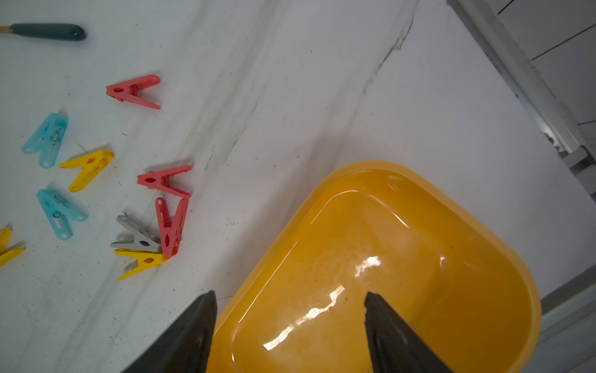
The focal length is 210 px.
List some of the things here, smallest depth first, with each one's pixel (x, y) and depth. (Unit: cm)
1. yellow plastic tub: [380, 228]; 20.0 cm
2. red clothespin: [170, 232]; 20.8 cm
3. red clothespin: [160, 180]; 21.0 cm
4. gray clothespin: [143, 239]; 21.2 cm
5. yellow clothespin: [146, 260]; 21.2 cm
6. red clothespin: [128, 90]; 21.4 cm
7. yellow clothespin: [92, 164]; 21.7 cm
8. blue clothespin: [56, 208]; 22.2 cm
9. blue clothespin: [47, 139]; 22.4 cm

